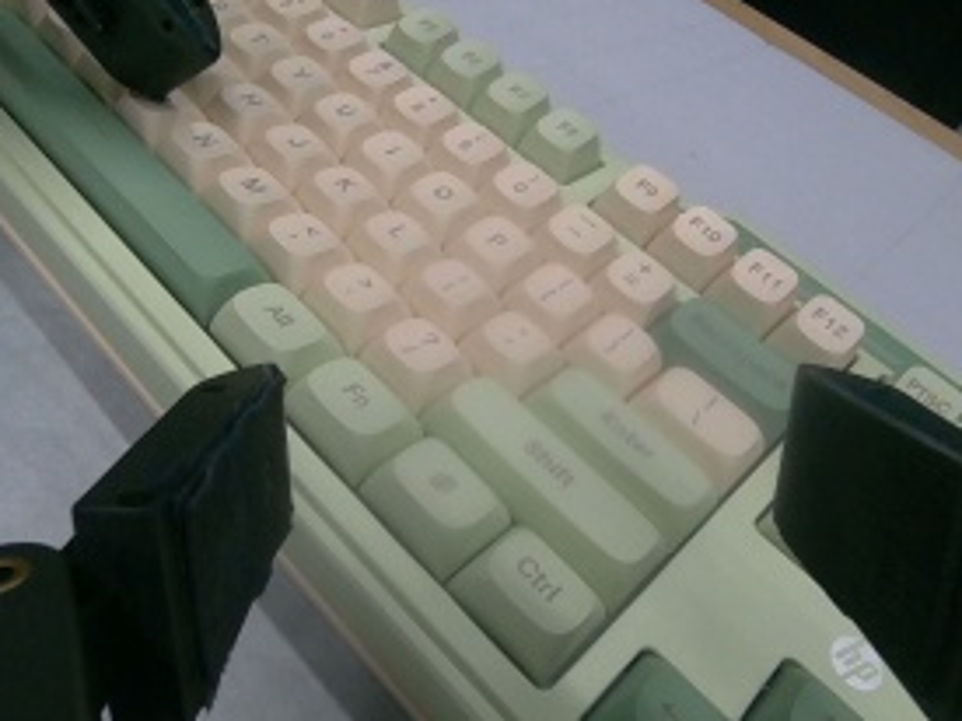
1. the move from the Ctrl key at (519, 593) to the keyboard at (358, 218) in camera left/right, up/down, forward/back?
left: 0.034 m, up: 0.073 m, forward: 0.050 m
2. Is the Ctrl key skinnier than 0.05 m? Write 1 for yes and 0 for no.
1
